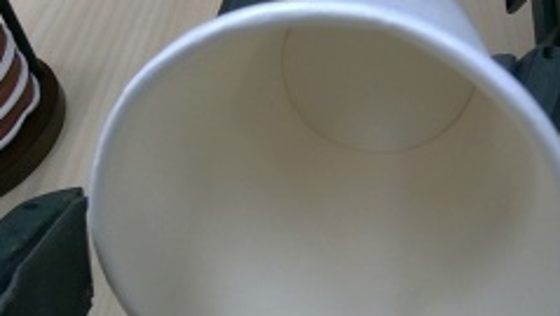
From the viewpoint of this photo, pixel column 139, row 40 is thirty centimetres away.
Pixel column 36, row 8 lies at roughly thirty-three centimetres from the camera.
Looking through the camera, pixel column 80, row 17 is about thirty-two centimetres away.
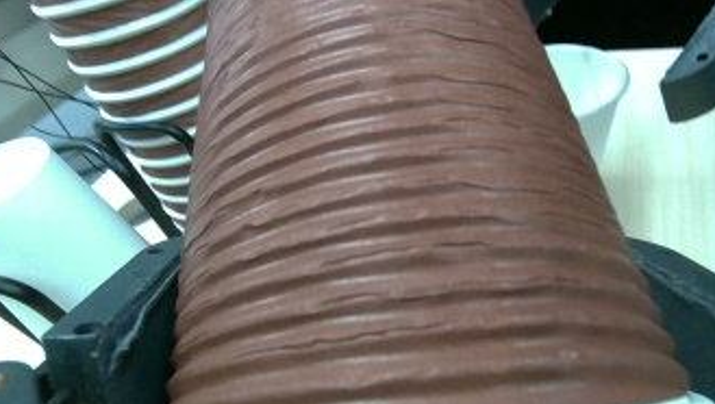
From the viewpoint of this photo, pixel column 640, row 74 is thirty-nine centimetres away.
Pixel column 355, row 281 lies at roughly five centimetres from the camera.
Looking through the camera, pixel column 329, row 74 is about six centimetres away.
